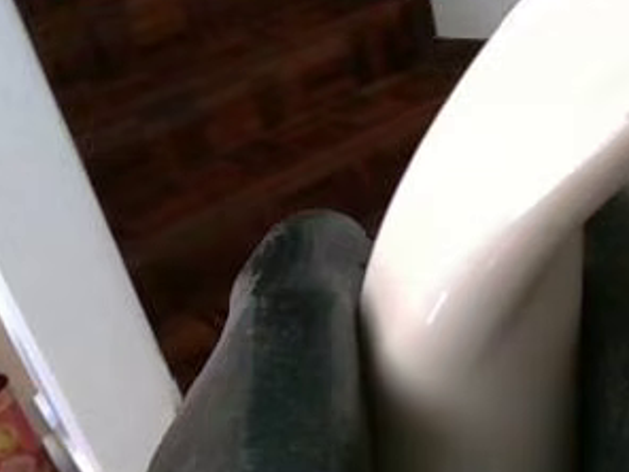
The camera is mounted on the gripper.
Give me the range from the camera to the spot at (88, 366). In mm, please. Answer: Its depth is about 1097 mm.
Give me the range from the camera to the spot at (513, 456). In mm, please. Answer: Its depth is about 69 mm.
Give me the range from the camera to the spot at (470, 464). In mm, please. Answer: Its depth is about 70 mm.
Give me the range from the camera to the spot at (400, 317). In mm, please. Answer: Its depth is about 66 mm.
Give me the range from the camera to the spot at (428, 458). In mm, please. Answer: Its depth is about 71 mm.
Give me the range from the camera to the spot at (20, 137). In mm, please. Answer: Its depth is about 986 mm.
